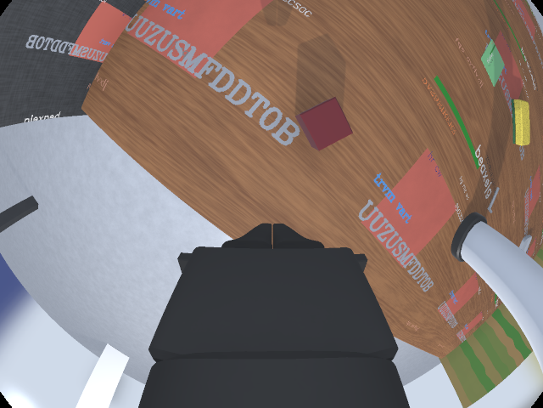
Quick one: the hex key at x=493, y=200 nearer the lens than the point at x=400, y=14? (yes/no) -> no
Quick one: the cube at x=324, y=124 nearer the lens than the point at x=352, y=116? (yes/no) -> yes
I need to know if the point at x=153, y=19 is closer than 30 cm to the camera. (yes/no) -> yes
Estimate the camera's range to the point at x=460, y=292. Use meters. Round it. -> Somewhere near 0.30 m.
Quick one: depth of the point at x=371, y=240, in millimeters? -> Around 237 mm.
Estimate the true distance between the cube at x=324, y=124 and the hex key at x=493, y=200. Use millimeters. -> Estimated: 367 mm.
